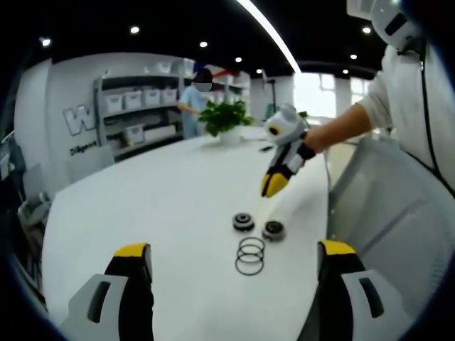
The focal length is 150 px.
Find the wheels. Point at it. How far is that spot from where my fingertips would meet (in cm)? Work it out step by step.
Where the fingertips would meet: pixel (235, 245), depth ≈ 11.6 cm
Wheels: pixel (243, 222), depth ≈ 27.1 cm
Ahead = object depth - fingertip depth = 27.1 - 11.6 = 15.5 cm
Right of the fingertips ≈ 1.8 cm
Down from the fingertips ≈ 3.2 cm
Distance = √(ahead² + right² + down²) = √(15.5² + 1.8² + 3.2²) = 15.9 cm
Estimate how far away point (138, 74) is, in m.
1.540
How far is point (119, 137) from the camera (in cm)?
206.7
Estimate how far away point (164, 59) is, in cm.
233.0
